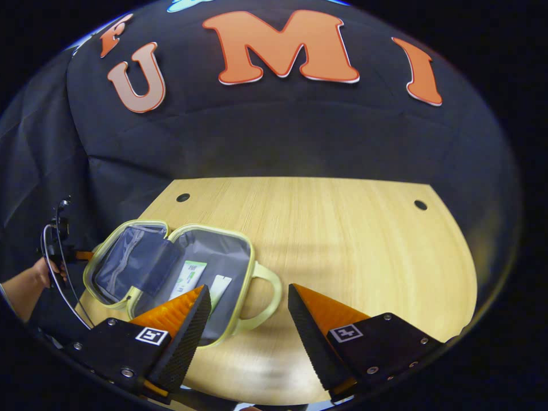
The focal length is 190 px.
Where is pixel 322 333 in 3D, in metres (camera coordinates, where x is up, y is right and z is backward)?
(-0.078, 0.031, -0.079)

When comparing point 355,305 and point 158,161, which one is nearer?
point 355,305

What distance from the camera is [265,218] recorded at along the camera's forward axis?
551mm

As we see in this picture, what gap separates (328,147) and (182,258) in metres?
0.57

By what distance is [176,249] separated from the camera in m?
0.40

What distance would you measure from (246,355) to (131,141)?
0.81 metres

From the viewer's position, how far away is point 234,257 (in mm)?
409

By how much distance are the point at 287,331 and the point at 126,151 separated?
0.81 meters

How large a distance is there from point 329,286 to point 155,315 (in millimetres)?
363

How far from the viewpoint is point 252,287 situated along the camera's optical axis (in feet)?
1.20

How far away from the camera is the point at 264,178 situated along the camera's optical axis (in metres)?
0.73

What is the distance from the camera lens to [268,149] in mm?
612

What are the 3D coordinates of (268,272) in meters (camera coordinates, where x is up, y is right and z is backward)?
(-0.164, -0.009, -0.385)

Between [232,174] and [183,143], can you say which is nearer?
[183,143]

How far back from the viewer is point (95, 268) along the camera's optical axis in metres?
0.31

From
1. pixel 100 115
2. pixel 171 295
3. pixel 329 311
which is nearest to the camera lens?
pixel 329 311

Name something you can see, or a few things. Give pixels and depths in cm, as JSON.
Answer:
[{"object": "table", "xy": [346, 240], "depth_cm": 46.5}]

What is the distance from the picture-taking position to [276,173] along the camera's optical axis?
2.281ft
